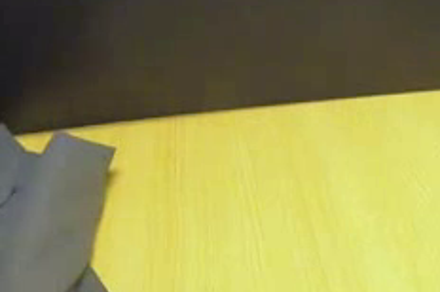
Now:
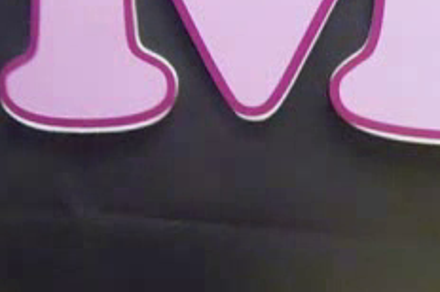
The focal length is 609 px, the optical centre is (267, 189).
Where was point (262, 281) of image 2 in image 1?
out of view
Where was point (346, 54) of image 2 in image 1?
out of view
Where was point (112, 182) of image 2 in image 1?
out of view
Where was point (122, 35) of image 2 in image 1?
out of view
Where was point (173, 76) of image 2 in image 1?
out of view
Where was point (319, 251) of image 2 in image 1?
out of view
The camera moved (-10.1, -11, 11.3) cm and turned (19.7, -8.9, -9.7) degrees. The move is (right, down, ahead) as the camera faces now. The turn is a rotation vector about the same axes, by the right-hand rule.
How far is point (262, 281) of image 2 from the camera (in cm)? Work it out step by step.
In image 1: out of view, so can't triangulate
Depth ≈ 42.4 cm
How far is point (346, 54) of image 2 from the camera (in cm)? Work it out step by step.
In image 1: out of view, so can't triangulate
Depth ≈ 32.8 cm
